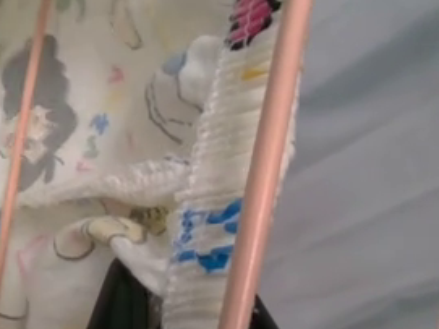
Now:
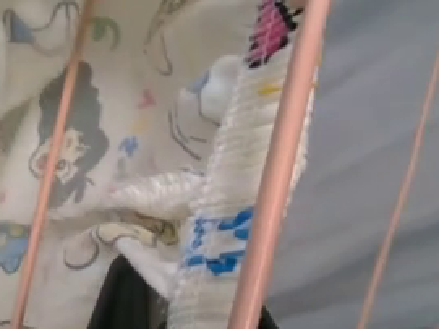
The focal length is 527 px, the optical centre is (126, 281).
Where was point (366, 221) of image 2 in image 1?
[372, 281]
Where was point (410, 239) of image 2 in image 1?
[417, 302]
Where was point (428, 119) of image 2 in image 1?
[435, 184]
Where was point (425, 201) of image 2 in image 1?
[432, 265]
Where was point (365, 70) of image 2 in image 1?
[372, 134]
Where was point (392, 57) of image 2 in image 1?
[400, 123]
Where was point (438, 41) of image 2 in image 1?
out of view
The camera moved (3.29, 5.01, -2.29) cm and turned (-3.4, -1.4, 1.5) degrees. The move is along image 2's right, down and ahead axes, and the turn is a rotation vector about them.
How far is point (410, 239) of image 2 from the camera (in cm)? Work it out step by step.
Match in image 1: (417, 302)
Lens distortion: small
Without the rotation = (417, 302) rotated by (3.4, 1.4, -1.5) degrees = (434, 263)
Parallax in x = 434 - 410 = 24 px
Pixels from centre = 434 - 126 = 308 px
Depth = (focal length · move right - pixels from centre · move ahead) / parallax = (527 · 3.29 - 308 · (-2.29)) / 24 = (1733.83 - (-705.32)) / 24 = 2439.15 / 24 = 101.6 cm
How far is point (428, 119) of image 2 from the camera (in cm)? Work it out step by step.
Match in image 1: (435, 184)
Lens distortion: too large to triangulate
Depth ≈ 97.5 cm
